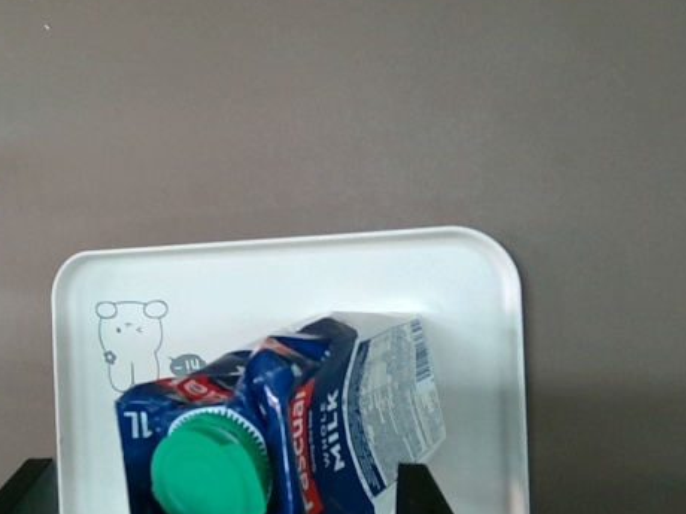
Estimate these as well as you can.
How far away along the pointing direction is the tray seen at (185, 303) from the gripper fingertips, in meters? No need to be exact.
That'd be 0.22 meters.
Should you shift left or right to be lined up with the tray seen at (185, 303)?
Left for the tray seen at (185, 303).
